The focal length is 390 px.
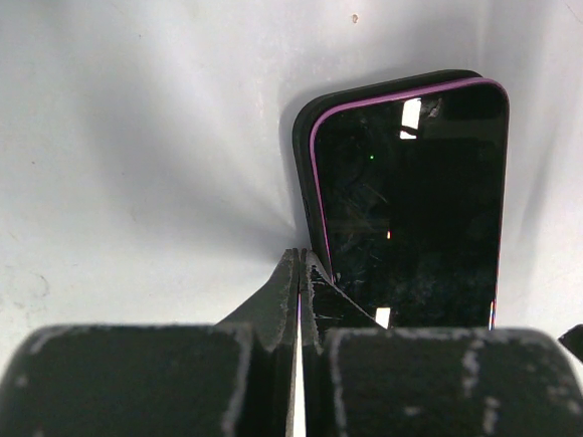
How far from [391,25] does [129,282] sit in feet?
0.419

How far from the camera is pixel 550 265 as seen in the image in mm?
205

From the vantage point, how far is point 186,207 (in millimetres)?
136

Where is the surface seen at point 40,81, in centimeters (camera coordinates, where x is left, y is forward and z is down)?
(7.0, 11.0, -3.8)

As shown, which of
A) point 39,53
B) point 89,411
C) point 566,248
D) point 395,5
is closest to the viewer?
point 89,411

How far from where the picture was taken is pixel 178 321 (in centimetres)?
15.0

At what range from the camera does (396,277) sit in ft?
0.513

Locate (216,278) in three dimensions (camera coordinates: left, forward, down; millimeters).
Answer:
(28, 149, 23)

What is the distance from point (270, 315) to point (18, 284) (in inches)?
3.65

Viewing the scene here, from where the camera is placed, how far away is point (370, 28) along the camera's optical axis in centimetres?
13.2

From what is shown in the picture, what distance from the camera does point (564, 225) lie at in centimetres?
19.6

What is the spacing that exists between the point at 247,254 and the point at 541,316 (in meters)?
0.180

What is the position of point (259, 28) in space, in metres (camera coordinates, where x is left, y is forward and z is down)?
(0.010, 0.122, -0.059)

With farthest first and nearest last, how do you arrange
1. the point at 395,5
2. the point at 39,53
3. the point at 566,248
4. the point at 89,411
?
1. the point at 566,248
2. the point at 395,5
3. the point at 39,53
4. the point at 89,411

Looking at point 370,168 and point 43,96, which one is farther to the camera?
point 370,168

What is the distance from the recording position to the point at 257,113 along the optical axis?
0.430 ft

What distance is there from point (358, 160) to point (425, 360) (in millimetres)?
106

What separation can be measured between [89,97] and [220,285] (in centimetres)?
7.7

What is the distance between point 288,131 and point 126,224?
2.48 inches

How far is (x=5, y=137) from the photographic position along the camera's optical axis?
0.113 m

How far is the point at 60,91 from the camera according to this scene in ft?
0.369

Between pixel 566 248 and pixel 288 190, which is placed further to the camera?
pixel 566 248

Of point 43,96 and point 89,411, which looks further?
point 43,96
